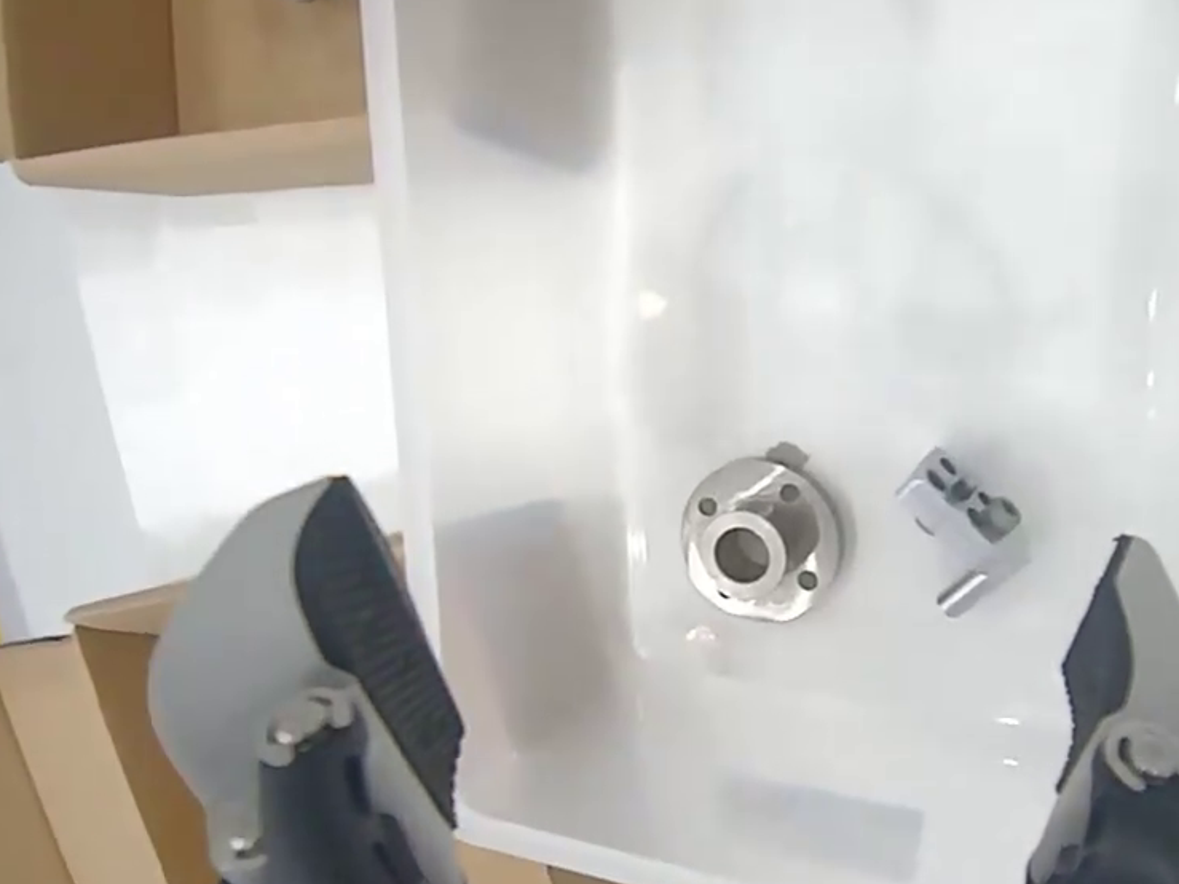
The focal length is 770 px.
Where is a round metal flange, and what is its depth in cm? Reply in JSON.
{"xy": [760, 535], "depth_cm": 24.7}
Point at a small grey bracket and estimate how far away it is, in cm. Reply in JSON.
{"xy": [972, 522], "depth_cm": 22.8}
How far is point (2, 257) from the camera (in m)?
1.282
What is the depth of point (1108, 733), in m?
0.085
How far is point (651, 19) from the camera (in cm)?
23.5
